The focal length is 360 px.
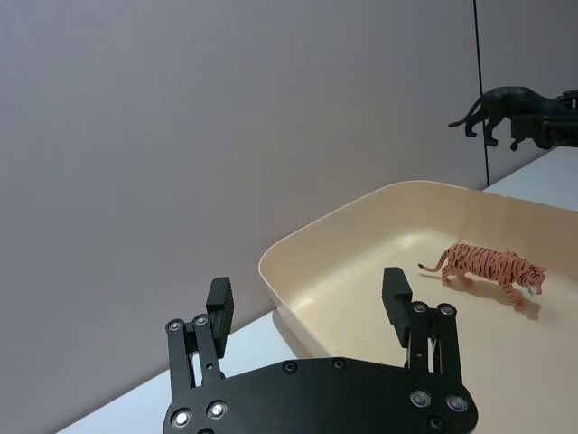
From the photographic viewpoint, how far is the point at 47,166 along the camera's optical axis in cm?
27.9

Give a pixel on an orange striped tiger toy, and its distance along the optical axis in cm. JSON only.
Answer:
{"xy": [491, 266], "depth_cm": 34.0}

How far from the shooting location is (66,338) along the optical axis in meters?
0.322

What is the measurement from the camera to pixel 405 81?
0.431m

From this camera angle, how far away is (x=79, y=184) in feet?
0.963

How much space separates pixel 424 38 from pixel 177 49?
0.299 metres

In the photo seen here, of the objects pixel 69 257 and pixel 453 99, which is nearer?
pixel 69 257

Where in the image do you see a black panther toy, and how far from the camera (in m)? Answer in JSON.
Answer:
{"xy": [500, 105], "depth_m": 0.313}

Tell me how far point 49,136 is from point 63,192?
0.045 m

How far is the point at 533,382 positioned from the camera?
267 millimetres

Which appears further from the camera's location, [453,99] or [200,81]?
[453,99]

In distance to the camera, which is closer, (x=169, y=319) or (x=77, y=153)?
(x=77, y=153)

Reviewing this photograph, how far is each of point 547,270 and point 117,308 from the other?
414 mm

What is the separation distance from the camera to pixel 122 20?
0.276m

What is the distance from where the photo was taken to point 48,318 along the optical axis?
0.310 metres

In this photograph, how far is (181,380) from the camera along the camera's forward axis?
0.133 meters

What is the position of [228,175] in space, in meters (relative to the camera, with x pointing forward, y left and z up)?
(0.356, 0.060, 0.043)

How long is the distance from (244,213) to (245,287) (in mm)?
86

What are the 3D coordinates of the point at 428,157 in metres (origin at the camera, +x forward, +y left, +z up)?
(0.486, -0.192, 0.083)
